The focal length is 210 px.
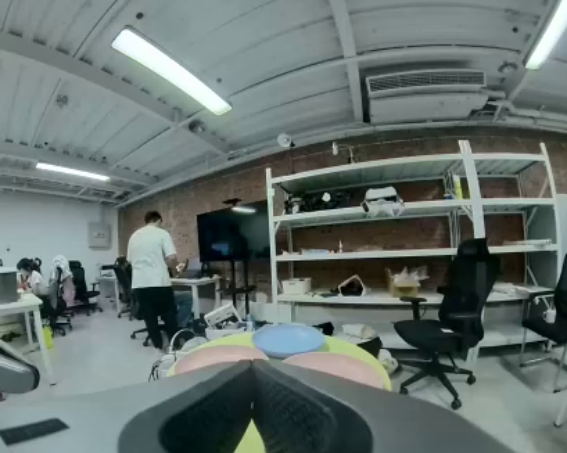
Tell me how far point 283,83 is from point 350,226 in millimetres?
1801

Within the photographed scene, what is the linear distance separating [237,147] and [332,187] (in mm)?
1777

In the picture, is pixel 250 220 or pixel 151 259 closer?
pixel 151 259

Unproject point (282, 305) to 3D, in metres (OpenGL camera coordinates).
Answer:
(-0.005, -1.041, -2.636)

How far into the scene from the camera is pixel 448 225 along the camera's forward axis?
84.79 inches

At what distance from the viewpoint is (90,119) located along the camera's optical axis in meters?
1.904

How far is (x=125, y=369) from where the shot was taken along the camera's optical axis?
139.6cm

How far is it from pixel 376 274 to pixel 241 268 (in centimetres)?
182.1

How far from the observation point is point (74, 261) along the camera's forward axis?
10.310 feet

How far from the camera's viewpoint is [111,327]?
2.427 metres

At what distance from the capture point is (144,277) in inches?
70.49

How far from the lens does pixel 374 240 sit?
243.6 centimetres

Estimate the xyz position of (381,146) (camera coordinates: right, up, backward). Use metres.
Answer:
(1.232, 1.020, -2.520)

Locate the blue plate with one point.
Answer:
[289,341]

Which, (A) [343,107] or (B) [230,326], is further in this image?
(A) [343,107]

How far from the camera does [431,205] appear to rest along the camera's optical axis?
1.680 meters

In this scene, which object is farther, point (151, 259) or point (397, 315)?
point (397, 315)

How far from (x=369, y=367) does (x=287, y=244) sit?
2.318 meters
